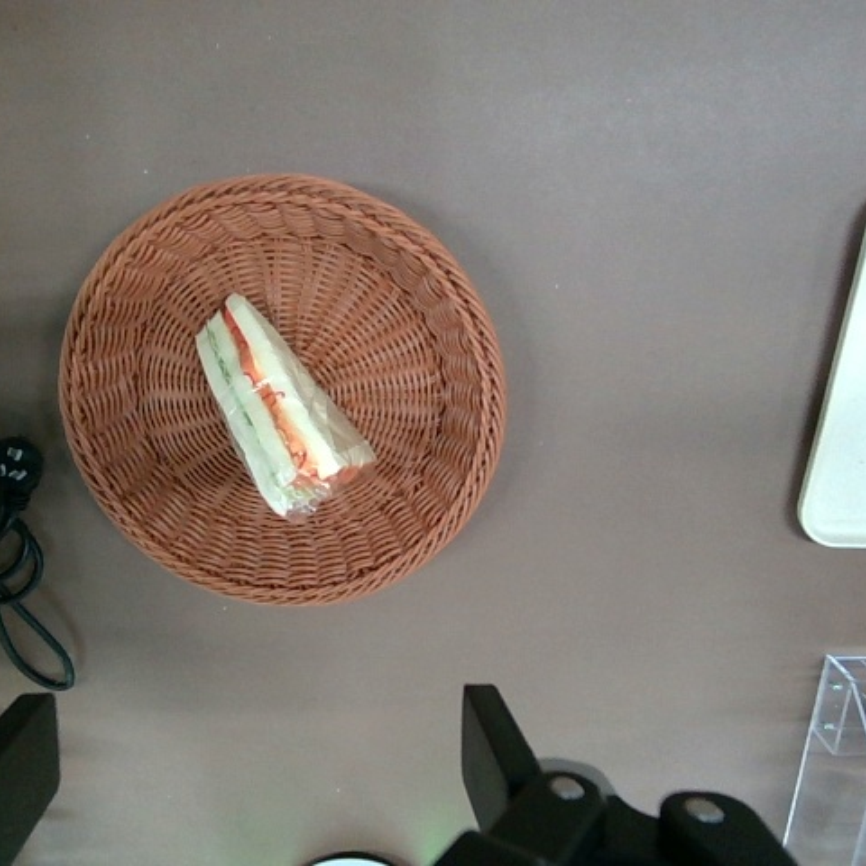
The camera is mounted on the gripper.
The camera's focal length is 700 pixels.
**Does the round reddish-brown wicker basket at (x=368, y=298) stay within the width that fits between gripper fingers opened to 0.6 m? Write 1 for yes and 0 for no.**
1

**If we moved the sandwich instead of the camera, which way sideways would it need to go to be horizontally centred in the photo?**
right

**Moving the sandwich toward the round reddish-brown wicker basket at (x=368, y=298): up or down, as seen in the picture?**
up

